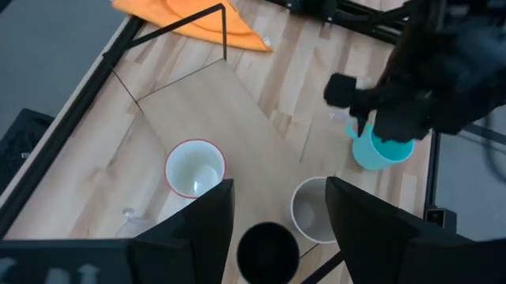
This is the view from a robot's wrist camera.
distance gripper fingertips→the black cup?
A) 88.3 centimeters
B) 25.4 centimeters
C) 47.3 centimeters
B
